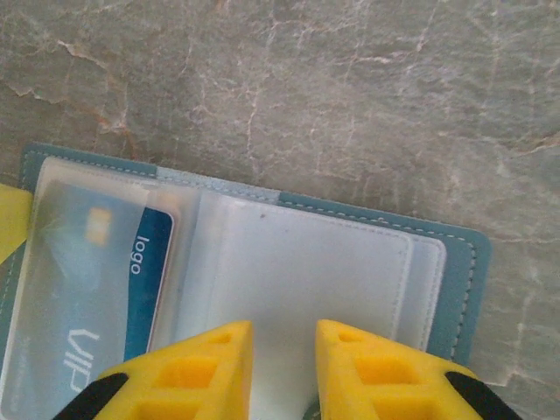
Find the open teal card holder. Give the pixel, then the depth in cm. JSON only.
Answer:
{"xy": [454, 262], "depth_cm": 9.2}

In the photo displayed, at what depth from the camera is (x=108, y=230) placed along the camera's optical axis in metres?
0.116

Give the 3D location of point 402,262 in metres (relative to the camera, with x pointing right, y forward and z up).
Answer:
(0.033, 0.095, -0.015)

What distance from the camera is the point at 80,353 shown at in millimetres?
118

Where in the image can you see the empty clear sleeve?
(316, 262)

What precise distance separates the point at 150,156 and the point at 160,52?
3.4 cm

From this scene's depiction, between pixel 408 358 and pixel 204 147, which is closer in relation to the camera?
pixel 408 358

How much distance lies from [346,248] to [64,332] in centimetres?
10.4

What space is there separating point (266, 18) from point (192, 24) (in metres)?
0.025

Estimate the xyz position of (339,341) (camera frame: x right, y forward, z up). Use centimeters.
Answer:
(1.2, 7.6, -3.0)

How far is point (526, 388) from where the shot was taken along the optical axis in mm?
88

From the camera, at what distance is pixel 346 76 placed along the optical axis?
3.85 inches

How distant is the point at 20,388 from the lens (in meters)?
0.129

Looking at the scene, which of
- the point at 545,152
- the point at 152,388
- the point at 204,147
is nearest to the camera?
the point at 152,388

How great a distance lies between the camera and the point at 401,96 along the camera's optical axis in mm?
94

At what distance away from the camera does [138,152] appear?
0.380 feet

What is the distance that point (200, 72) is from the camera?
0.109m

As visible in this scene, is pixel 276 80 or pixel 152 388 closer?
pixel 152 388

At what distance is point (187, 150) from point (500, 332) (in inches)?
4.13
